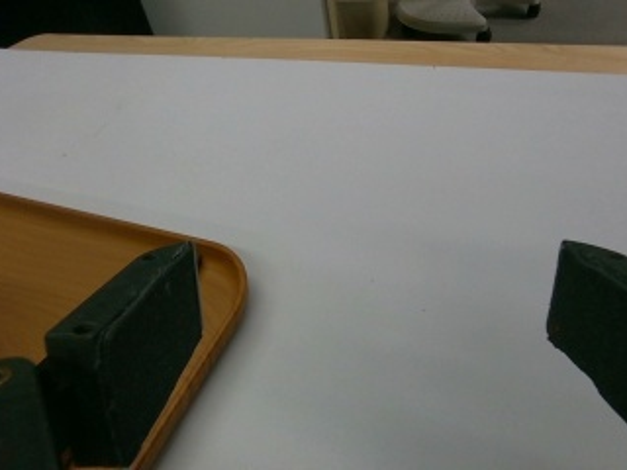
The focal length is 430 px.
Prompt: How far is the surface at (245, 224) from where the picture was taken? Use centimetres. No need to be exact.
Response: 24

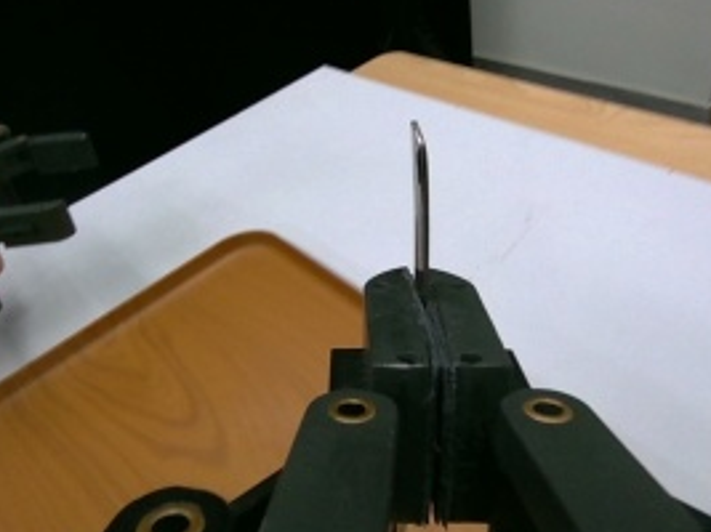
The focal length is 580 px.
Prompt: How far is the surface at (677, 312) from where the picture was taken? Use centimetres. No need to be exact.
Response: 31

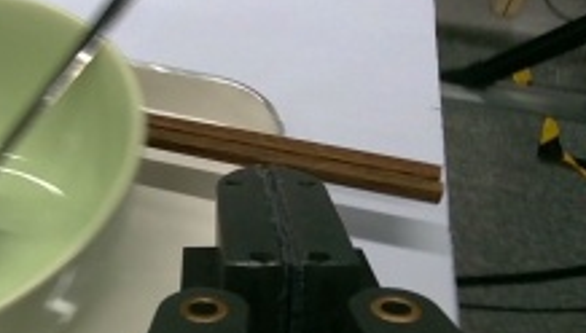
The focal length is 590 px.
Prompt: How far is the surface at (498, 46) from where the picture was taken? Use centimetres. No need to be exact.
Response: 140

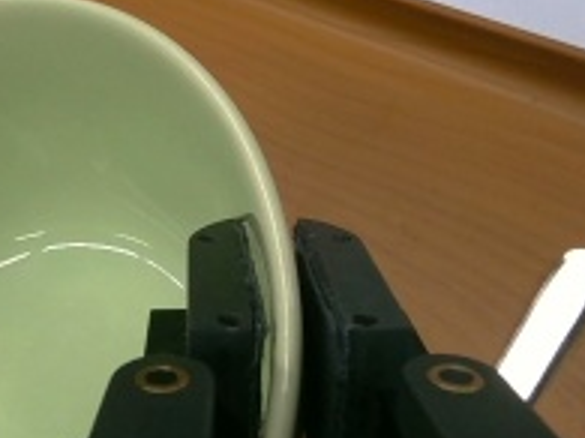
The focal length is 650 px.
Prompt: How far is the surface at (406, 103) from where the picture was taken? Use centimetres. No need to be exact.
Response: 17

